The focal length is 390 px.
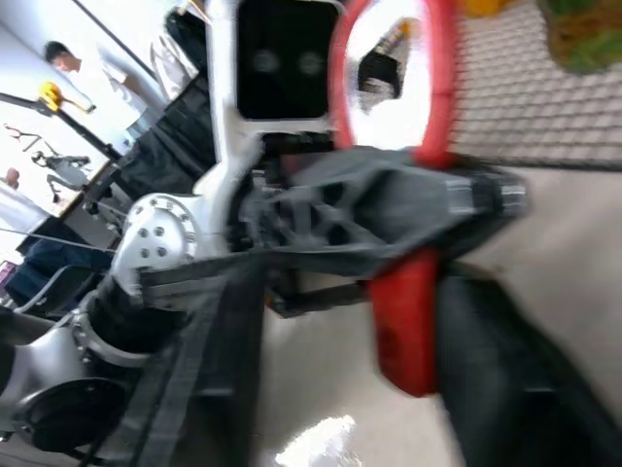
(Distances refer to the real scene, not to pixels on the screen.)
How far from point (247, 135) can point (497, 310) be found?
0.115 m

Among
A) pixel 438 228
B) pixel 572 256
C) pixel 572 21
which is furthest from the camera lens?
pixel 572 21

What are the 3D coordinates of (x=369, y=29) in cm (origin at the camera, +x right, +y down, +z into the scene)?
(1.7, -5.3, 10.0)

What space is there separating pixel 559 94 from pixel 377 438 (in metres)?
0.237

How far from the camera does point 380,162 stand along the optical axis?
0.074 metres

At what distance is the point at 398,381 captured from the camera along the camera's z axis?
0.267 ft

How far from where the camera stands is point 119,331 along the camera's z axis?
10.02 inches

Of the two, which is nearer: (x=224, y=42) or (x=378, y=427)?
(x=224, y=42)

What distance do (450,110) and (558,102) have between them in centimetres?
23.1

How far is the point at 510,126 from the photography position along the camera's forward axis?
258 mm

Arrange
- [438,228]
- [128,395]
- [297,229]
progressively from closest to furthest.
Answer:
[438,228] → [297,229] → [128,395]

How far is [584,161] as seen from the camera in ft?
0.673

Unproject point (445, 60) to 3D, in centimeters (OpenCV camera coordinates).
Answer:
(2.4, -3.0, 6.6)

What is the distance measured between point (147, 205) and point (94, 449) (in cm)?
17.0

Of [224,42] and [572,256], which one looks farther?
[572,256]

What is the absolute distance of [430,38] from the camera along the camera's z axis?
67 mm

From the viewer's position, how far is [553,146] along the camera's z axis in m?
0.225

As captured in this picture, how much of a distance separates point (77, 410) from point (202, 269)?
0.206m

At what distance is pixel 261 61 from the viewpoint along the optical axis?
0.472ft

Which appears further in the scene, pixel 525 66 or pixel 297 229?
pixel 525 66

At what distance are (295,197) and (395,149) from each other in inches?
1.09

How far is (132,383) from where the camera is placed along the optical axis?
0.892 feet

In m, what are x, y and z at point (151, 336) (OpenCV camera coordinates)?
(-0.106, 0.070, 0.261)
